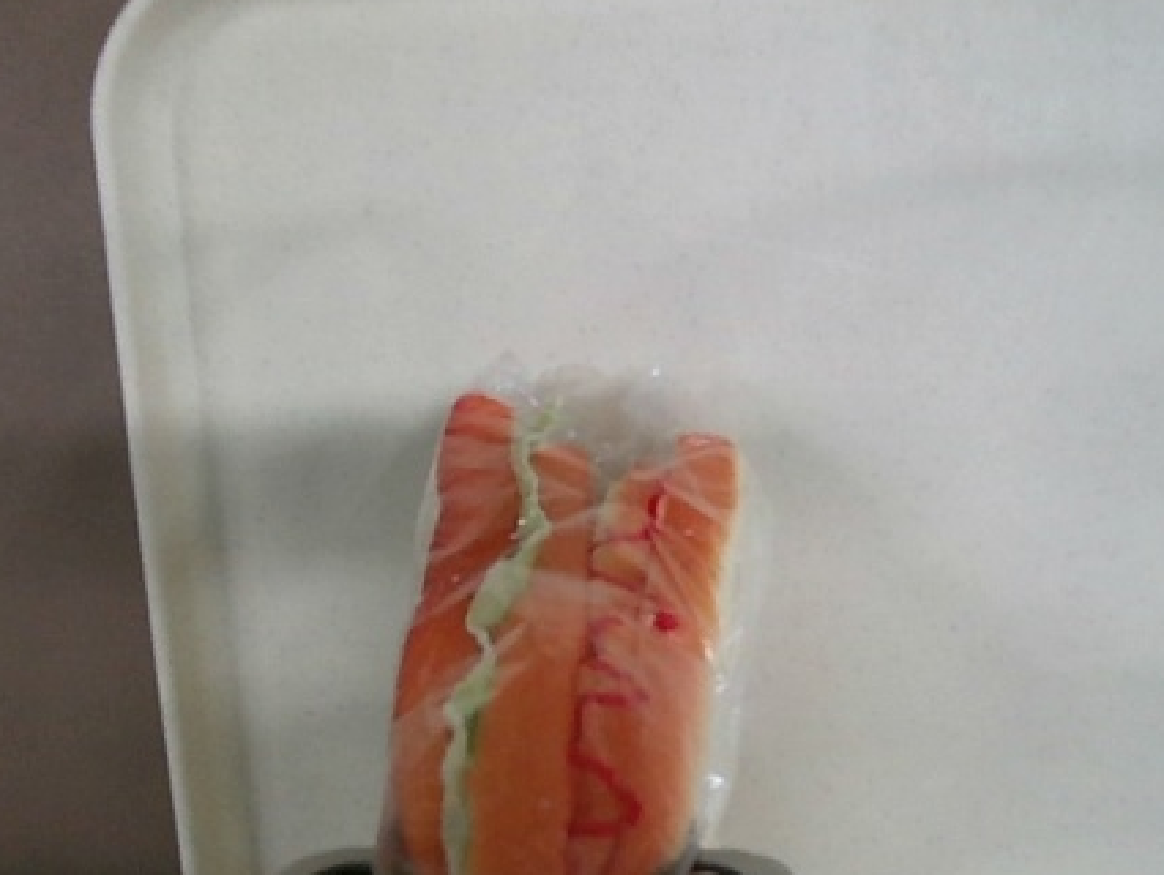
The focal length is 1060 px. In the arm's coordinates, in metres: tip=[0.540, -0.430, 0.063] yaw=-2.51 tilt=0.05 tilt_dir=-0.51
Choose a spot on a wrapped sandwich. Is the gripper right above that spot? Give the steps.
Wrapped sandwich: pixel (550, 698)
Going straight down, the gripper lands at: (559, 805)
Gap right in the picture ≈ 0.003 m
Gap up in the picture ≈ 0.033 m
Picture right, in the arm's axes = (cos(yaw), sin(yaw)) = (cos(-2.51), sin(-2.51)) = (-0.807, -0.590)
Picture up, in the arm's axes = (-sin(yaw), cos(yaw)) = (0.590, -0.807)
Move = gap right · picture right + gap up · picture up = 0.003 · (-0.807, -0.590) + 0.033 · (0.590, -0.807) = (0.017, -0.028) m
Target = tip + move = (0.540, -0.430) + (0.017, -0.028) = (0.557, -0.458) m
Length of the move = √(0.017² + (-0.028)²) = 0.033 m
Lined up (within 0.02 m)? 0.033 ≥ 0.02, so no
